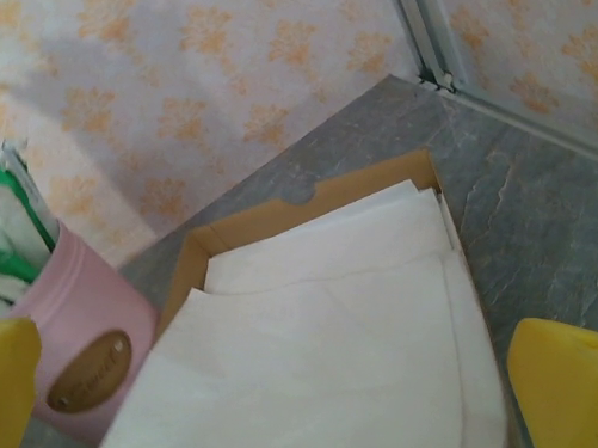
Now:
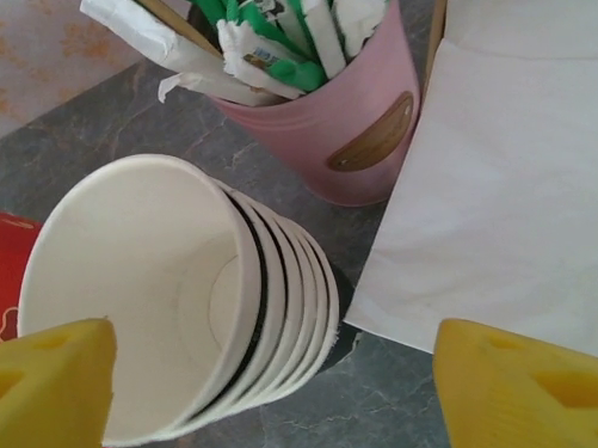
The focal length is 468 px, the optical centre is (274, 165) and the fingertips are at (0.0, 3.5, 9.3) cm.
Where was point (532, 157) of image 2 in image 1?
[242, 373]
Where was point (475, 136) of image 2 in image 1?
[199, 364]
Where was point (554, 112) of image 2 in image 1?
[264, 332]
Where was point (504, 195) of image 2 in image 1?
[211, 412]
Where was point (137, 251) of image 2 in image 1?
out of view
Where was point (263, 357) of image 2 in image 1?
out of view
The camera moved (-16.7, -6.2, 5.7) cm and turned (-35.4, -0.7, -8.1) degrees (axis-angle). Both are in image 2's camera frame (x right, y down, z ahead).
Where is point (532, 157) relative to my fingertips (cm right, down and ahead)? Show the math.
Same point in image 1: (242, 373)
Lens distortion: small
Corrected for the turn = (242, 373) rotated by (35.4, 0.7, 8.1) degrees = (243, 65)
Shift in x = 243 - 532 = -289 px
Pixels from centre = 243 - 274 = -31 px
Depth = (focal length * move right - pixels from centre * move ahead) / shift = (468 * (-16.7) - (-31) * 5.7) / (-289) = (-7815.6 - (-176.7)) / (-289) = -7638.9 / (-289) = 26.4 cm
Right of the camera: about 14.7 cm
Down from the camera: about -0.5 cm
Offset = (right, down, depth) - fingertips = (14.7, -0.5, 26.4) - (0.0, 3.5, 9.3) = (14.7, -4.0, 17.1) cm
Between the fingers? no
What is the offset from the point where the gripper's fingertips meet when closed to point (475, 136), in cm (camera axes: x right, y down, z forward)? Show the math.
Same point in image 1: (199, 364)
Lens distortion: small
Corrected for the turn = (199, 364) rotated by (35.4, 0.7, 8.1) degrees = (203, 52)
Shift in x = 203 - 475 = -272 px
Pixels from centre = 203 - 274 = -71 px
Depth = (focal length * move right - pixels from centre * move ahead) / shift = (468 * (-16.7) - (-71) * 5.7) / (-272) = (-7815.6 - (-404.7)) / (-272) = -7410.9 / (-272) = 27.2 cm
Right of the camera = (x - centre x) * depth / focal length = (475 - 274) * 27.2 / 468 = 11.7 cm
Down from the camera = (y - centre y) * depth / focal length = (136 - 165) * 27.2 / 468 = -1.7 cm
Offset = (right, down, depth) - fingertips = (11.7, -1.7, 27.2) - (0.0, 3.5, 9.3) = (11.7, -5.2, 17.9) cm
Between the fingers? no
